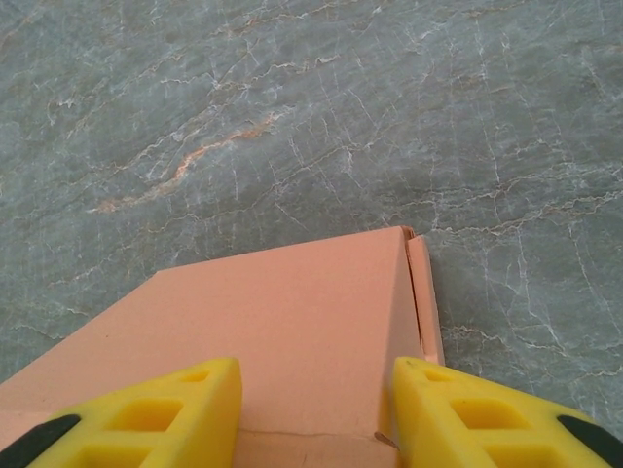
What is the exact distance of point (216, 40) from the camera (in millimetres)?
289

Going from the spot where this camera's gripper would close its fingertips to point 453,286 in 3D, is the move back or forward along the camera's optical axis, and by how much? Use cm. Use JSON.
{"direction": "forward", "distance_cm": 9.7}

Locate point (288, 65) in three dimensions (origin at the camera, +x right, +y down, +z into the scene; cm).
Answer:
(-1.8, -11.2, 25.7)

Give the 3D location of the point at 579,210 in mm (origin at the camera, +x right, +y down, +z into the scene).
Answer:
(123, -10, 175)

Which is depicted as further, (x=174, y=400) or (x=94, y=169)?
(x=94, y=169)

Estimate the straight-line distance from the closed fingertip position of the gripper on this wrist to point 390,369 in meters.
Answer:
0.02

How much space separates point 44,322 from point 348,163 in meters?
0.28

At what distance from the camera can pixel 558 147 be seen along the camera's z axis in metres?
0.18

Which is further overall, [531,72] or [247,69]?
[247,69]

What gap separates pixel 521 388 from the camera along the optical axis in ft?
0.56

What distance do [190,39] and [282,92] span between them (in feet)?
0.35

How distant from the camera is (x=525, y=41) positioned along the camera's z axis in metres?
0.20

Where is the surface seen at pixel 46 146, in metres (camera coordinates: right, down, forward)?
(-0.249, -0.078, 0.348)

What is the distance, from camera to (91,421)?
6.3cm

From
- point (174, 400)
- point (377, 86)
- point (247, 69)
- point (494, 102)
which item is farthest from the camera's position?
point (247, 69)

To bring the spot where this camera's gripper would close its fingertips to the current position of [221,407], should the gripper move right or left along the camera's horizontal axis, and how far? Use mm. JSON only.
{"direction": "left", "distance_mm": 19}

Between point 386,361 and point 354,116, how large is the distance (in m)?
0.17

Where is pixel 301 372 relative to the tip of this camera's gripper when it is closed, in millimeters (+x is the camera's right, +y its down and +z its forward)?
(-4, 4, 11)

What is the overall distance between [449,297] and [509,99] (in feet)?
0.35

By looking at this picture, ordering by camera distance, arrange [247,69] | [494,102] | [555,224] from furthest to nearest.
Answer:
[247,69] → [494,102] → [555,224]

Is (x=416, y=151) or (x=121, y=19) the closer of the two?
(x=416, y=151)

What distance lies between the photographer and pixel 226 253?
0.25 m

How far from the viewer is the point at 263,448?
0.287 feet

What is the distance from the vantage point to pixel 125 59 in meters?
0.33

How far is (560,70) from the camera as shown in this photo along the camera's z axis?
7.49 inches

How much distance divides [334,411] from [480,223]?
0.14 meters

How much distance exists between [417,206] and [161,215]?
182 mm
